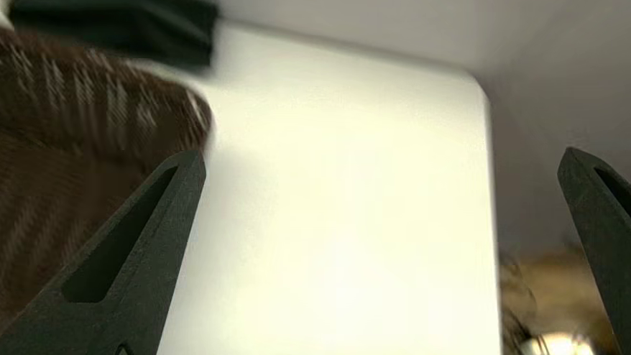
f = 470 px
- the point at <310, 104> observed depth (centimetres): 60.0
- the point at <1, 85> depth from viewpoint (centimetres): 39.4
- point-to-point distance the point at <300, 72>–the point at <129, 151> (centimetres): 26.2
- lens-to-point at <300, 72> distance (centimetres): 61.9
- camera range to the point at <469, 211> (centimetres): 61.6
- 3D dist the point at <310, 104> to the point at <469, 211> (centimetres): 25.1
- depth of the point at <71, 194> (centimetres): 42.2
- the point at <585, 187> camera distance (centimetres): 11.4
